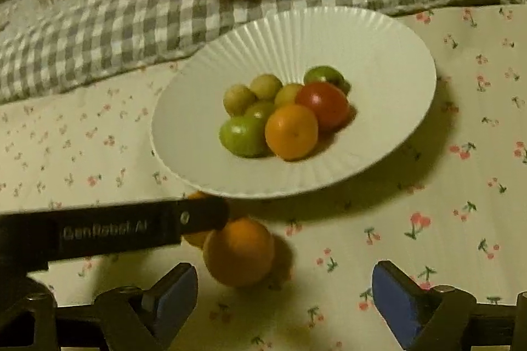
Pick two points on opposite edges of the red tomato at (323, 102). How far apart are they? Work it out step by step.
True size ≈ 3.8 cm
Edge pixels: (306, 83), (343, 124)
Apparent size = sqrt((343 - 306)^2 + (124 - 83)^2) = 55 px
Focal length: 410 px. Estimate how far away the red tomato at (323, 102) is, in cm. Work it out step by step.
Depth = focal length * true size / apparent size = 410 * 3.8 / 55 = 28.3 cm
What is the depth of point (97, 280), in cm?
26.6
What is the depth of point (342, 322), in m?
0.206
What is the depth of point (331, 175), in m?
0.229
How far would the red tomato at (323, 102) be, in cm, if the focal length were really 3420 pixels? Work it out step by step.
Depth = focal length * true size / apparent size = 3420 * 3.8 / 55 = 236.3 cm
